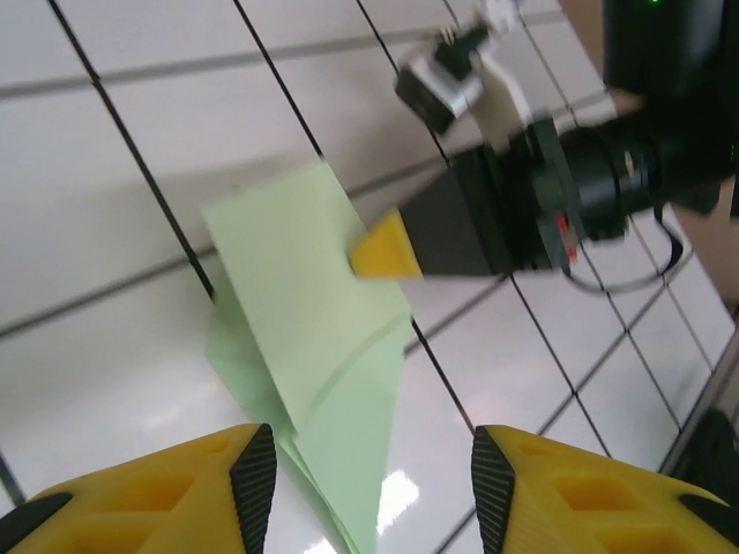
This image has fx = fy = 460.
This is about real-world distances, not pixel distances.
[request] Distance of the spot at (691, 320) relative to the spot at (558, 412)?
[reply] Roughly 0.24 metres in a straight line.
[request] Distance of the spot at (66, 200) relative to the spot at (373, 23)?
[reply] Roughly 0.25 metres in a straight line.
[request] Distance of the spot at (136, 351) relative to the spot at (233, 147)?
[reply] Roughly 0.12 metres in a straight line.
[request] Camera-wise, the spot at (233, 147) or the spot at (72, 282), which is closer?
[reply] The spot at (72, 282) is closer.
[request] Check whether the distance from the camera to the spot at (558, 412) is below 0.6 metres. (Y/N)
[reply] Y
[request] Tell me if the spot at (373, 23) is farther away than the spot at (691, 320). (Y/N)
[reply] N
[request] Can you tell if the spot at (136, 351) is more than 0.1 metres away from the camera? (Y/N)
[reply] Y
